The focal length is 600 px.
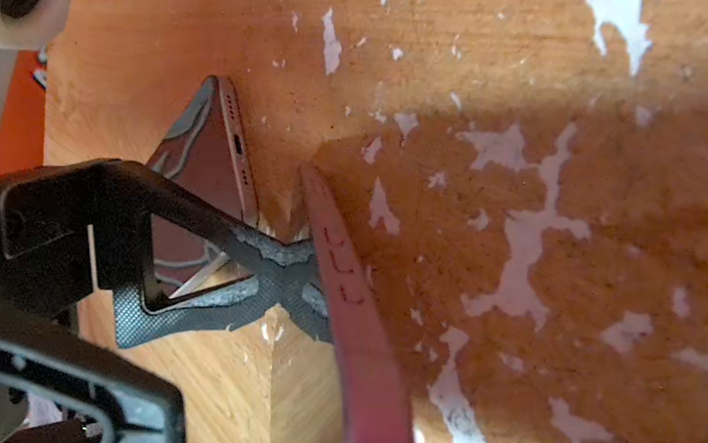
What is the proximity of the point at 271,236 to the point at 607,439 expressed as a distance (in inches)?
4.90

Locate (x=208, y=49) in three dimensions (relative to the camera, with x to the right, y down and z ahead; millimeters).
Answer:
(-68, -75, 267)

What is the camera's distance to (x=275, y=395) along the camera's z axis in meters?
0.221

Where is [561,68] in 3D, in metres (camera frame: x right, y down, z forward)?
(0.043, -0.031, 0.127)

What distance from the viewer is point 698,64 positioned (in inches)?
4.19

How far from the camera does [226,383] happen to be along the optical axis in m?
0.258

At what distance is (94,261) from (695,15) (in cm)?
20.3

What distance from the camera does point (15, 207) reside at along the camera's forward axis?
17.3cm

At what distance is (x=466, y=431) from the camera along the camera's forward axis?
151 millimetres

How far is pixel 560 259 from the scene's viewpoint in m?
0.129

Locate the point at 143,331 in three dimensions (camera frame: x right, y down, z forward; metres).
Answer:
(-0.080, 0.038, 0.222)

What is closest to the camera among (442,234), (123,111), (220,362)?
(442,234)

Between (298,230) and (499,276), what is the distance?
3.43 inches

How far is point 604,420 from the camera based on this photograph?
122 mm

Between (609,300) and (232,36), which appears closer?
(609,300)

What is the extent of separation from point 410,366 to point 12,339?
0.325 feet

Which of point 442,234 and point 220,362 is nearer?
point 442,234

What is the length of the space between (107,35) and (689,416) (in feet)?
1.293

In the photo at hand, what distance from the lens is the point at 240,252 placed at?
0.685 feet

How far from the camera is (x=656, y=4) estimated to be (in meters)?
0.111

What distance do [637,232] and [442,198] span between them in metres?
0.050

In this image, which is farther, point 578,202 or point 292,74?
point 292,74

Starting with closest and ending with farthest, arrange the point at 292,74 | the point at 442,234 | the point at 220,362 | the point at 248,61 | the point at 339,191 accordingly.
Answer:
the point at 442,234, the point at 339,191, the point at 292,74, the point at 248,61, the point at 220,362
